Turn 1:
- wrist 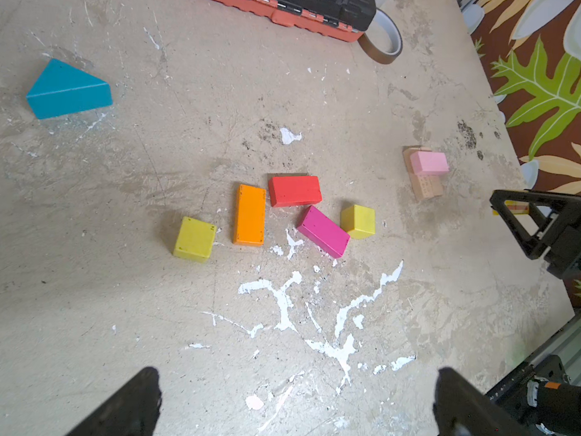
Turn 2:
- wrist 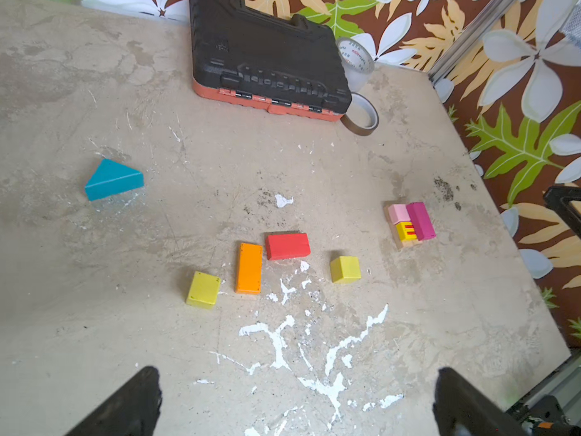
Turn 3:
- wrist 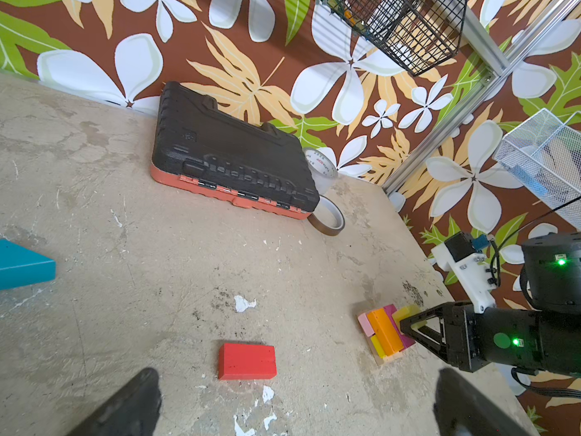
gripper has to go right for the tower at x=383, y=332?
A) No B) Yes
B

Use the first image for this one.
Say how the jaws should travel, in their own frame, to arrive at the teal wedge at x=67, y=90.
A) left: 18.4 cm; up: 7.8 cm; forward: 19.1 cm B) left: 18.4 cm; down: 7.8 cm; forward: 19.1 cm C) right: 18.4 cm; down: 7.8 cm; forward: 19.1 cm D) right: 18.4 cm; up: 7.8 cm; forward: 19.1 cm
A

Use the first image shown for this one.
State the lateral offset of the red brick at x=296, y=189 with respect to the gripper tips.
Right: 0.2 cm.

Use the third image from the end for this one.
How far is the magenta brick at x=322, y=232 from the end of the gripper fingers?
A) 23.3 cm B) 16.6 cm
A

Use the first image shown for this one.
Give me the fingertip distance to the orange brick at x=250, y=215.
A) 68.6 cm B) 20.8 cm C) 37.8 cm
B

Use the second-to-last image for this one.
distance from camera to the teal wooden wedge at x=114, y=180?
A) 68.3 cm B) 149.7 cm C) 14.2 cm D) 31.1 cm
D

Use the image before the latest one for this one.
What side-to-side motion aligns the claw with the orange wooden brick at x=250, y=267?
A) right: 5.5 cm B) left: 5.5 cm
B

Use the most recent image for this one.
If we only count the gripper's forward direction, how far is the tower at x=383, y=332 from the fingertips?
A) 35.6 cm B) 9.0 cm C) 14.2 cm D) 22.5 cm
D

